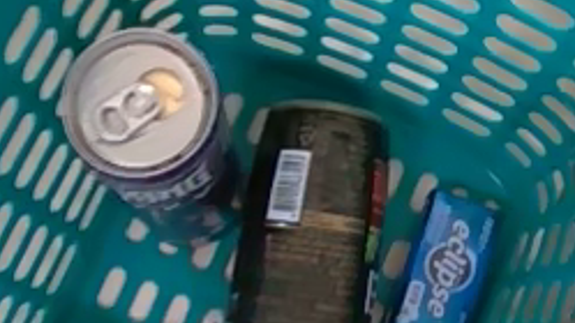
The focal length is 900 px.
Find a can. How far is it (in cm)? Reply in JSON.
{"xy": [144, 109], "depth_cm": 31.5}
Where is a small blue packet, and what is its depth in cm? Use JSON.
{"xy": [442, 287], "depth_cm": 43.7}
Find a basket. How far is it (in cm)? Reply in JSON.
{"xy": [555, 58], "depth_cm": 36.1}
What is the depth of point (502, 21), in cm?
35.8
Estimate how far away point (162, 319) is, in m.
0.459
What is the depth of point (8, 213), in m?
0.359
